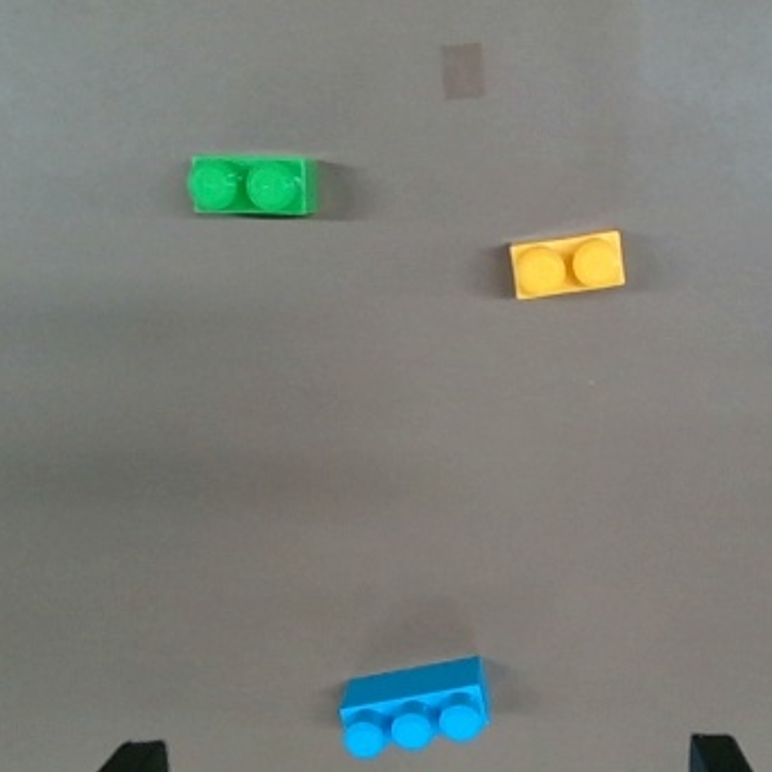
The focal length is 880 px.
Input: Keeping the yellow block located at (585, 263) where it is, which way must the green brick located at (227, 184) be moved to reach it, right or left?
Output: right
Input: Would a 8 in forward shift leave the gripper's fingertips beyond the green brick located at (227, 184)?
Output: no
